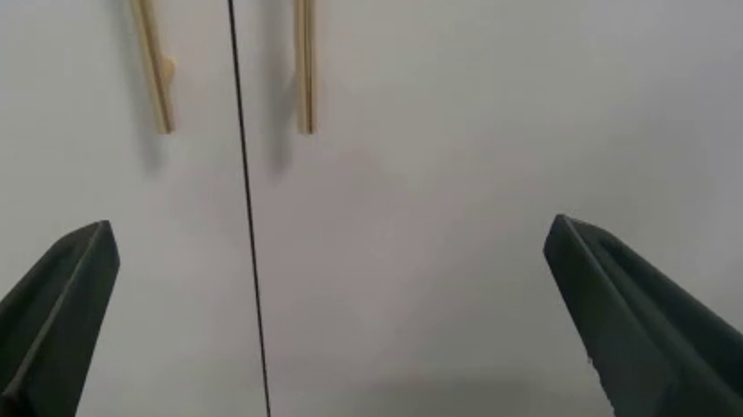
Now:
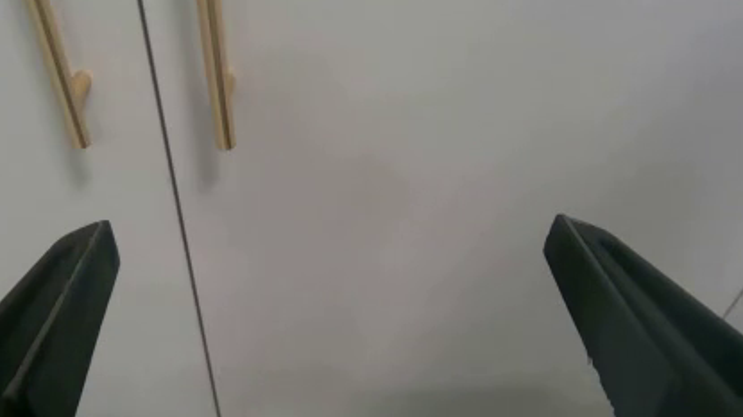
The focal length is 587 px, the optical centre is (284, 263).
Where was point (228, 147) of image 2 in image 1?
[309, 132]
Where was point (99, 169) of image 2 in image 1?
[173, 155]
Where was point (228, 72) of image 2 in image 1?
[311, 58]
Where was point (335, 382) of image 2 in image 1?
[385, 369]
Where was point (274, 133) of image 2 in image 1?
[350, 119]
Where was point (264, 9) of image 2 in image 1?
out of view
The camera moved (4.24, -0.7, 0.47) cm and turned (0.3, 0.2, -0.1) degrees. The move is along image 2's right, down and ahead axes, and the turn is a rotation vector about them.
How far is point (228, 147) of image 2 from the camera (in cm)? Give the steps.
In image 1: (309, 132)
Lens distortion: small
Corrected for the turn = (309, 132) rotated by (-0.3, -0.2, 0.1) degrees = (307, 135)
Disparity in x = 307 - 228 = 79 px
Pixels from centre = 307 - 284 = 23 px
Depth = (focal length * move right - pixels from centre * move ahead) / disparity = (587 * 4.24 - 23 * 0.47) / 79 = (2488.88 - 10.81) / 79 = 2478.07 / 79 = 31.4 cm
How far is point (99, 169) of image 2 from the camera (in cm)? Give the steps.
In image 1: (173, 155)
Lens distortion: small
Corrected for the turn = (173, 155) rotated by (-0.3, -0.2, 0.1) degrees = (171, 158)
Disparity in x = 171 - 99 = 72 px
Pixels from centre = 171 - 284 = -113 px
Depth = (focal length * move right - pixels from centre * move ahead) / disparity = (587 * 4.24 - (-113) * 0.47) / 72 = (2488.88 - (-53.11)) / 72 = 2541.99 / 72 = 35.3 cm
